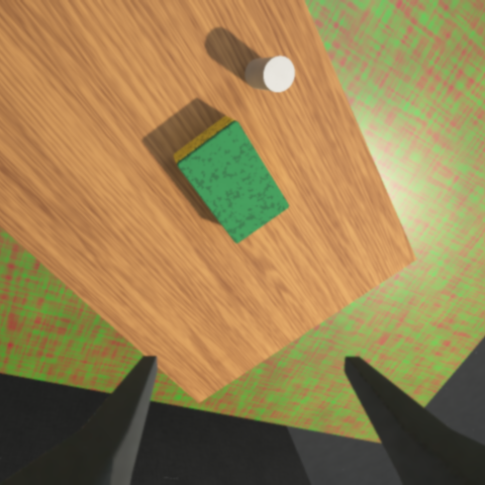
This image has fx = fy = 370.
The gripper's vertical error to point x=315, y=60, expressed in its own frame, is 14 centimetres up.
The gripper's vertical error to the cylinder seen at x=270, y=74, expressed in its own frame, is 12 centimetres up.
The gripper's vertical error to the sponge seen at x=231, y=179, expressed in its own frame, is 4 centimetres up.
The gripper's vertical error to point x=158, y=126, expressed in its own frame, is 9 centimetres up.
